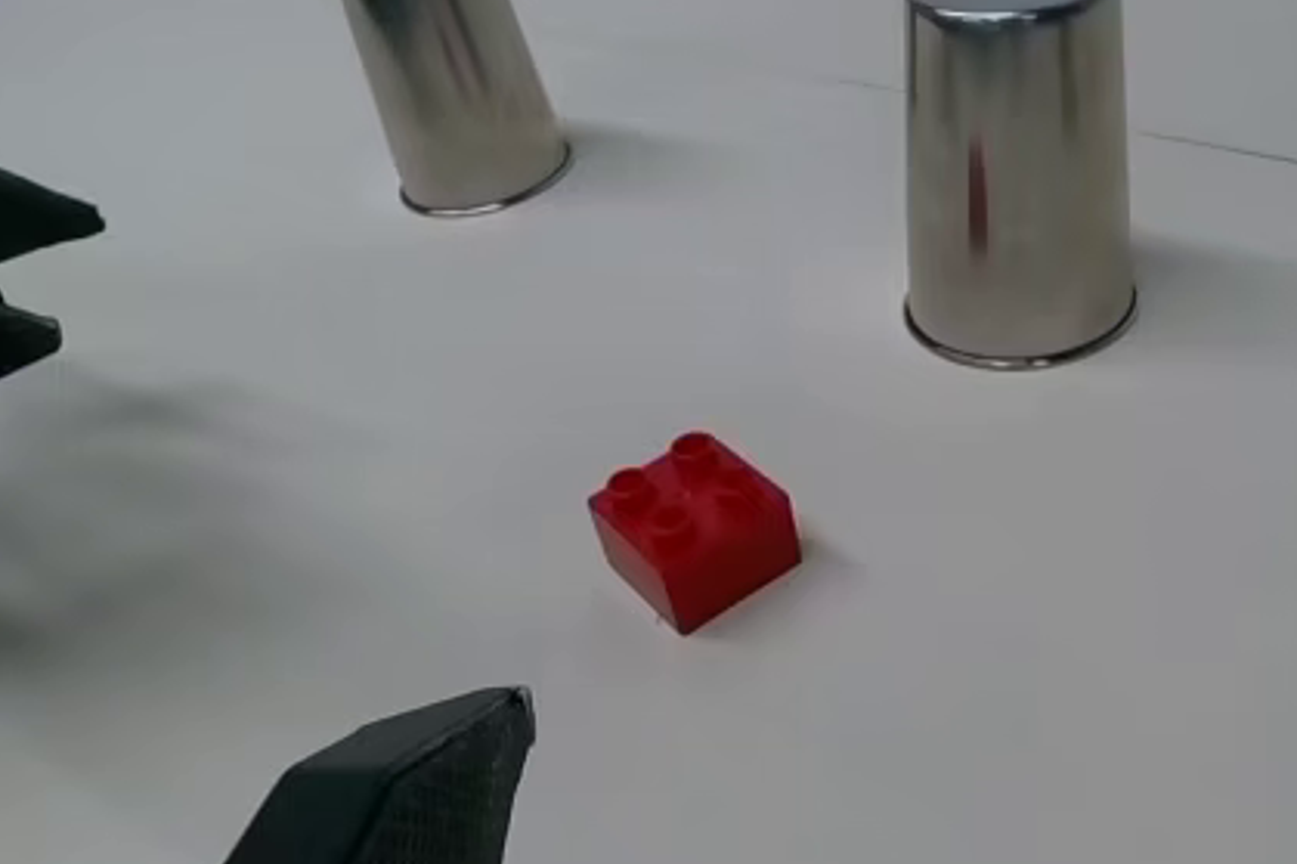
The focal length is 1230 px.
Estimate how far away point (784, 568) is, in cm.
24.1
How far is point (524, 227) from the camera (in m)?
0.364
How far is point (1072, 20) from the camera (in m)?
0.232
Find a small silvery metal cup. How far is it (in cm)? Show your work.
Location: (456, 88)
Opposite edges: (369, 77), (517, 31)
Size in the image = sqrt((517 - 369)^2 + (77 - 31)^2) = 155 px
Real size: about 4.5 cm
Depth = focal length * real size / size in the image = 1230 * 4.5 / 155 = 35.7 cm
